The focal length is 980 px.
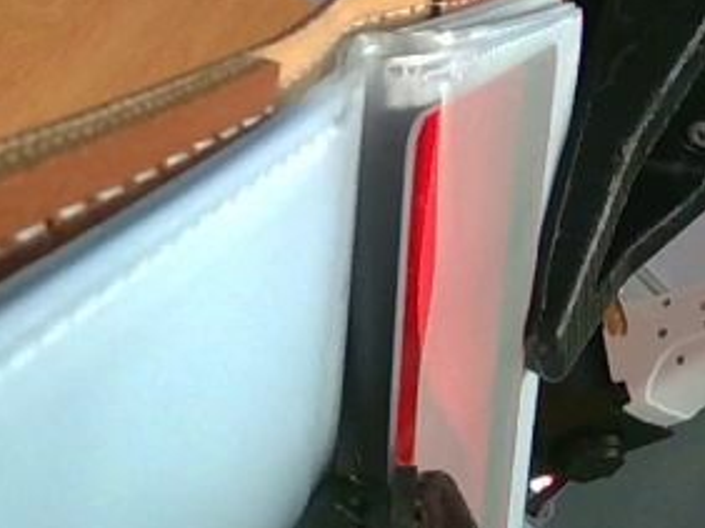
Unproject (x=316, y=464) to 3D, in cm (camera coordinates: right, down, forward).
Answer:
(-0.3, 1.8, 9.3)

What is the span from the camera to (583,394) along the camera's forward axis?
57.2 centimetres

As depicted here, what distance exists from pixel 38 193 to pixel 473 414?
8.0 cm

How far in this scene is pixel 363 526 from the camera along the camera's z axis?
8.5cm

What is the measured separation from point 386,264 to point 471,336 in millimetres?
31

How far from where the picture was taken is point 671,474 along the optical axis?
2.684ft

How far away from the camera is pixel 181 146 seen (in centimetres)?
7.0

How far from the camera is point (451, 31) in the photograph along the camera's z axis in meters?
0.096

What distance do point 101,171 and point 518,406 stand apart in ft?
0.319

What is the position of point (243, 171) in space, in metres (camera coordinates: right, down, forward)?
(-0.008, -0.007, 0.073)

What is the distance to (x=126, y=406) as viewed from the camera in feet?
0.214

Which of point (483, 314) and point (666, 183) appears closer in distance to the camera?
point (483, 314)

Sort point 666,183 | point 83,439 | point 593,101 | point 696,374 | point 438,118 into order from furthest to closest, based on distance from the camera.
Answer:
1. point 696,374
2. point 666,183
3. point 593,101
4. point 438,118
5. point 83,439

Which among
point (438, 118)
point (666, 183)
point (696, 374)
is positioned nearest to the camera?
point (438, 118)

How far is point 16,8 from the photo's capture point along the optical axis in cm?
57.2

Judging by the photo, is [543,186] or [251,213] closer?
[251,213]

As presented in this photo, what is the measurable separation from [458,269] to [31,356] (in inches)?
2.43

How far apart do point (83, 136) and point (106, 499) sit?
0.024 metres

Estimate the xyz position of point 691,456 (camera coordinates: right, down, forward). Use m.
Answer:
(0.292, 0.164, 0.849)

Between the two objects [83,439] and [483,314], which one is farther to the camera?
[483,314]

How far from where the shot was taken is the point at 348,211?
8.8 centimetres

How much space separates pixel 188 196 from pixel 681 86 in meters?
0.103

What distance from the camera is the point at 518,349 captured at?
5.54 inches
